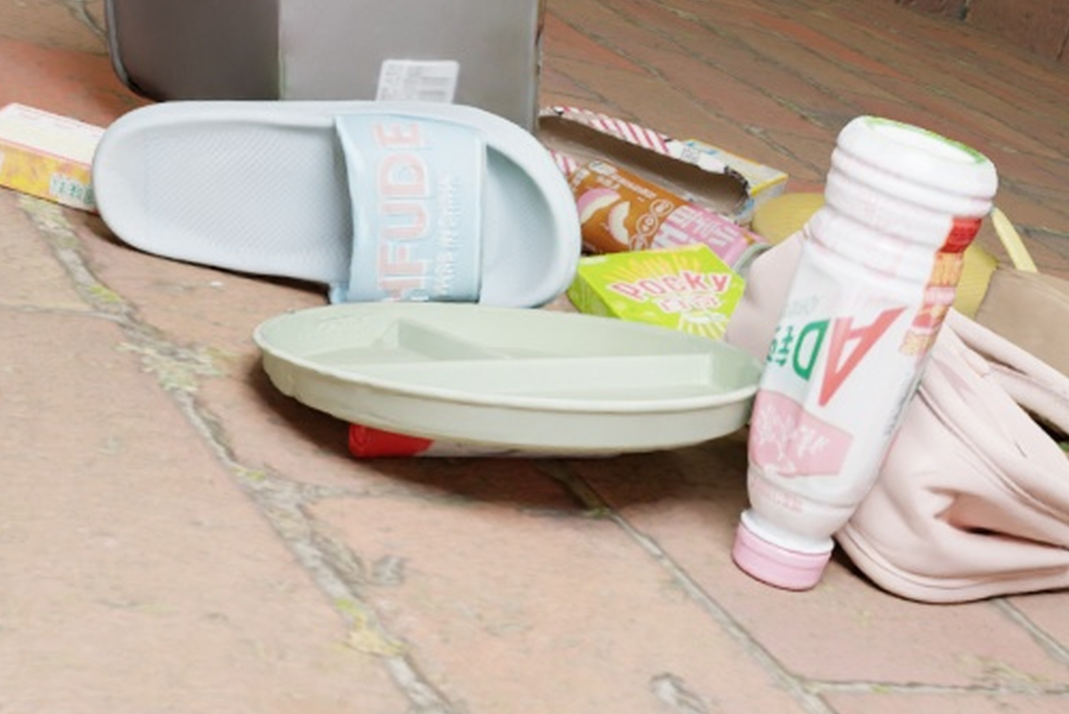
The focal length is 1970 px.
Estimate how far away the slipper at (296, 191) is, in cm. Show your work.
Edge pixels: (92, 191), (576, 210)
Physical size parallel to the image plane: about 24.0 cm
Apparent size = sqrt((576 - 92)^2 + (210 - 191)^2) = 484 px
Depth = focal length * physical size / apparent size = 1970 * 24.0 / 484 = 97.7 cm
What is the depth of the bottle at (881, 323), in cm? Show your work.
Edge pixels: (929, 132), (751, 578)
Physical size parallel to the image plane: about 20.0 cm
Apparent size = sqrt((929 - 751)^2 + (578 - 132)^2) = 480 px
Depth = focal length * physical size / apparent size = 1970 * 20.0 / 480 = 82.1 cm
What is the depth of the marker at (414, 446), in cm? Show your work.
Edge pixels: (350, 426), (613, 453)
Physical size parallel to the image plane: about 11.7 cm
Apparent size = sqrt((613 - 350)^2 + (453 - 426)^2) = 264 px
Depth = focal length * physical size / apparent size = 1970 * 11.7 / 264 = 87.3 cm
